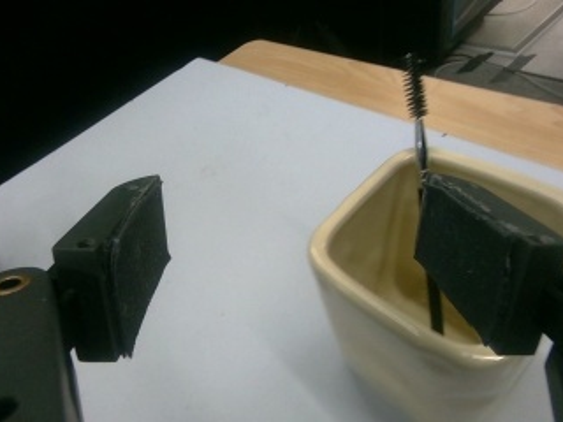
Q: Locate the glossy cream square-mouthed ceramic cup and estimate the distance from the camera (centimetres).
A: (387,338), 13.6 centimeters
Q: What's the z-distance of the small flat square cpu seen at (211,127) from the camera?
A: I don't see any small flat square cpu in this image.
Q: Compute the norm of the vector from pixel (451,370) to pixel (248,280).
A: ~17.8 centimeters
